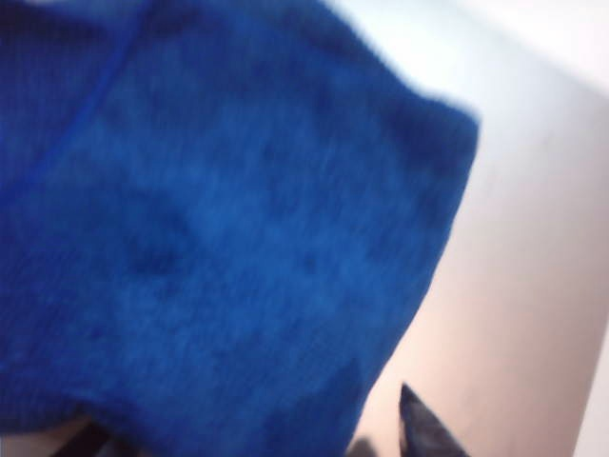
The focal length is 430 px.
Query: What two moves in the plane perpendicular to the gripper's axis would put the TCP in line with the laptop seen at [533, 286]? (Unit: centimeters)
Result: 9.7 centimeters right; 2.4 centimeters down
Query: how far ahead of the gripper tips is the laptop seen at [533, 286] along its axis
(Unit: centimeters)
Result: 7.7 centimeters
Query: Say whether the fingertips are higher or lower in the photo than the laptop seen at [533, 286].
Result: lower
